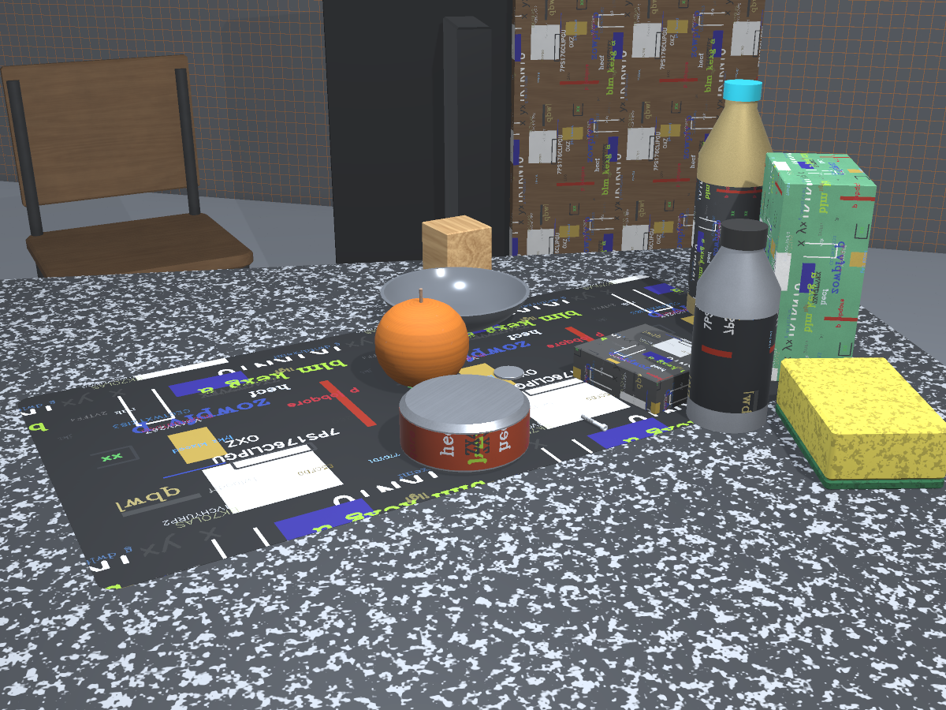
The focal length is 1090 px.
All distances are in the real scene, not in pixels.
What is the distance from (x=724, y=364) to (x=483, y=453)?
174mm

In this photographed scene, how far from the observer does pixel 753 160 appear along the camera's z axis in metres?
0.879

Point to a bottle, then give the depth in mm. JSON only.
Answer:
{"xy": [734, 333], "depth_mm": 710}

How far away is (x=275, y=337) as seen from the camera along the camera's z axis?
90.0 cm

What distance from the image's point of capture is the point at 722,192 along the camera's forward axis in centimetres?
89.1

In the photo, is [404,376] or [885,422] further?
[404,376]

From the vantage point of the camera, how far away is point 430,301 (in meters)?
0.792

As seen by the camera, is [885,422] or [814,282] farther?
[814,282]

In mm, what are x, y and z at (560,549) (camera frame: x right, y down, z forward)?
(49, 108, 607)

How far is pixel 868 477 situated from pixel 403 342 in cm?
32.0

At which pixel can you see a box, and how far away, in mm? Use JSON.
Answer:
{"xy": [816, 250], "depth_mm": 774}

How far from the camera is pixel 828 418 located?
26.27 inches

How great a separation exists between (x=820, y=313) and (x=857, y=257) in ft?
0.157

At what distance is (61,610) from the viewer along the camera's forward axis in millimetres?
555

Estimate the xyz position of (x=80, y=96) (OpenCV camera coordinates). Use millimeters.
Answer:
(-914, -601, 2538)

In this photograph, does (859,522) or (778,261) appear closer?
(859,522)

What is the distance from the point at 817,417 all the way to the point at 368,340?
1.219 feet

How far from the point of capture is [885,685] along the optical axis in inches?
19.76

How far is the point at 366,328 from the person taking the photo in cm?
91.8
